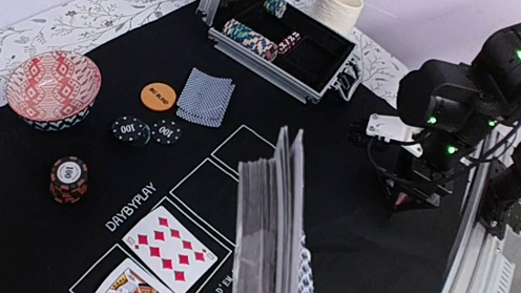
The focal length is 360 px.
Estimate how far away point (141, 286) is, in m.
0.32
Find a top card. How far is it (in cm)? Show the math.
Position in the image: (176, 257)
Endpoints: (138, 221), (198, 277)
Apparent span = sqrt((198 - 138)**2 + (277 - 221)**2) = 82 px
Physical span ~ 8.5 cm
Distance from the camera = focal length * physical span / apparent span = 360 * 8.5 / 82 = 37.3 cm
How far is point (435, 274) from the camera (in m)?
0.42
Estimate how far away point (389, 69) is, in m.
0.69
